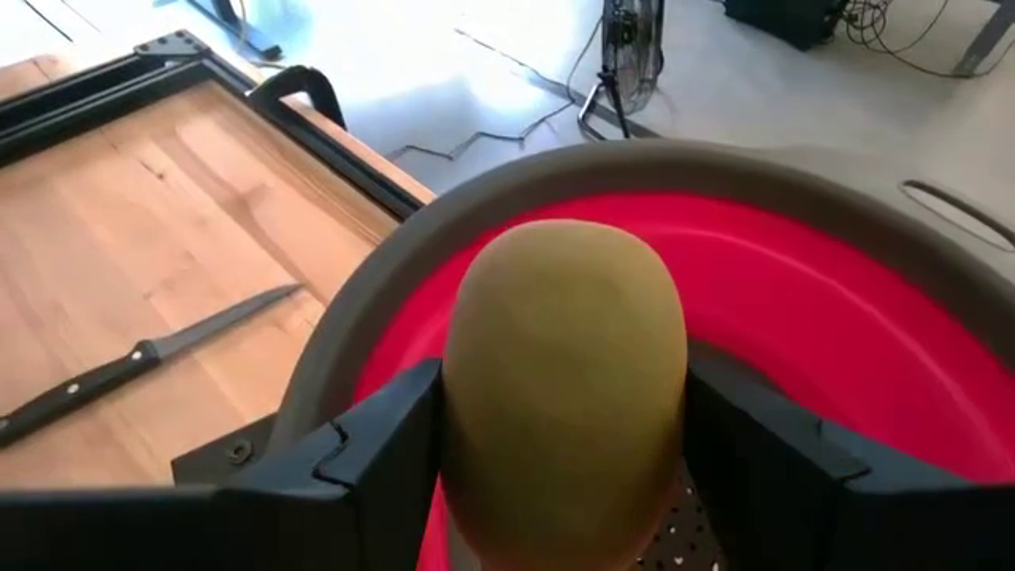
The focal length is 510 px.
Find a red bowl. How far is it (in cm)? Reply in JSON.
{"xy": [839, 302], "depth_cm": 17.0}
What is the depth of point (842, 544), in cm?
5.8
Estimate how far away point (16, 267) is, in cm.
40.6
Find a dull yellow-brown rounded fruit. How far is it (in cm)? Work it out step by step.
Pixel: (565, 349)
Endpoints: (444, 394), (684, 394)
Size in pixels = 684 - 444 = 240 px
Real size ≈ 4.4 cm
Depth = focal length · real size / size in pixels = 510 · 4.4 / 240 = 9.3 cm
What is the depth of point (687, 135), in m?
1.879
